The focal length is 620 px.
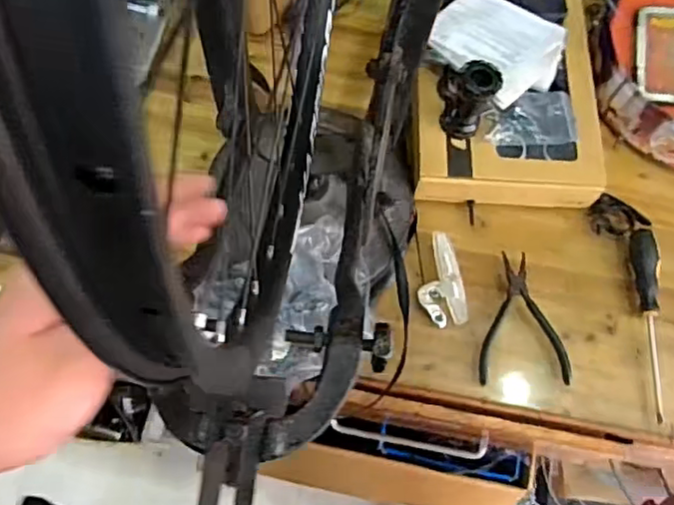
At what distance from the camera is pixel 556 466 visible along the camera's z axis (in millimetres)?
1054

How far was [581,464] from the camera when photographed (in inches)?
40.66

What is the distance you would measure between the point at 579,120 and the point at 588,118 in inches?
0.52

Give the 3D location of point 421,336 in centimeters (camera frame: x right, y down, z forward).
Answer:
(9.8, 9.7, 70.9)

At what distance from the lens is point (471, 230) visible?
746mm

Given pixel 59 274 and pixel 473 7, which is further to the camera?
pixel 473 7

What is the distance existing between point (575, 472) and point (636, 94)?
2.085 feet

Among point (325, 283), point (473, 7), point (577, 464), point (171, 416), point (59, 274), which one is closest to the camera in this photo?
point (59, 274)

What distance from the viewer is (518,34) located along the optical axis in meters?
0.718

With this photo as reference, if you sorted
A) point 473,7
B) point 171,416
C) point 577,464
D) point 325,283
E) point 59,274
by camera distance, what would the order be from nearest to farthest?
point 59,274 < point 171,416 < point 325,283 < point 473,7 < point 577,464

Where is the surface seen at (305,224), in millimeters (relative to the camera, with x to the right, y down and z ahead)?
(-35, -31, 680)

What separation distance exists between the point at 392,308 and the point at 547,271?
202 mm

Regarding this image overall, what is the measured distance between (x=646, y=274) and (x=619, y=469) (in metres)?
0.435

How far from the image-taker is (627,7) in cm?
77.6

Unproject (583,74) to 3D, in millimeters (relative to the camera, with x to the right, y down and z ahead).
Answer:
(308, -223, 769)

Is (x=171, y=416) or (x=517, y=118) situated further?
(x=517, y=118)

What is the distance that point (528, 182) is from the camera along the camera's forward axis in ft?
2.435

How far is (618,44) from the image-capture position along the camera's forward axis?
2.524ft

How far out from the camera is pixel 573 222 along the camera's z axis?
0.755 meters

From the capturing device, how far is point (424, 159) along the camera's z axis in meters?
0.726

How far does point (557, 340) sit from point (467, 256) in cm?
13.8

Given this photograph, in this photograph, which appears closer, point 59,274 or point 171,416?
point 59,274

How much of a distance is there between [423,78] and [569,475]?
0.720 metres
